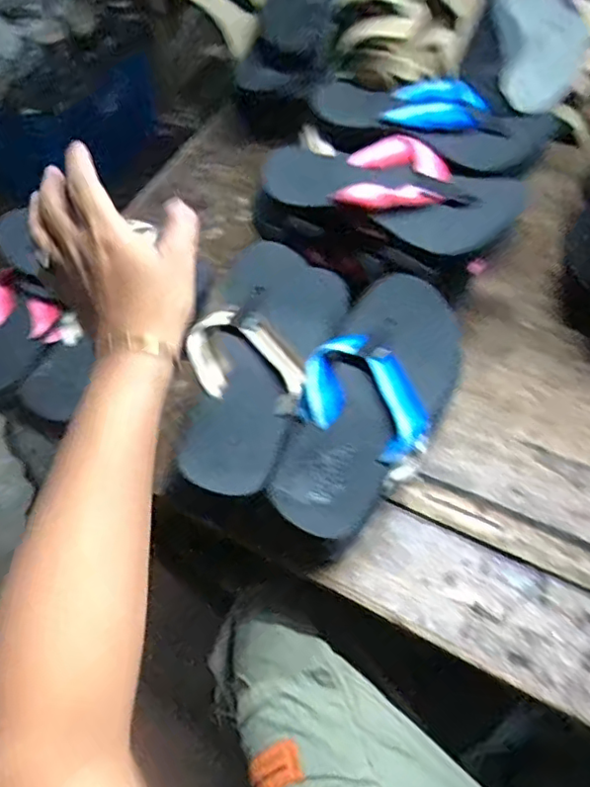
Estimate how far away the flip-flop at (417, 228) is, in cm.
55.1
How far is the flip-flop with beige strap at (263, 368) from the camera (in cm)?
50.5
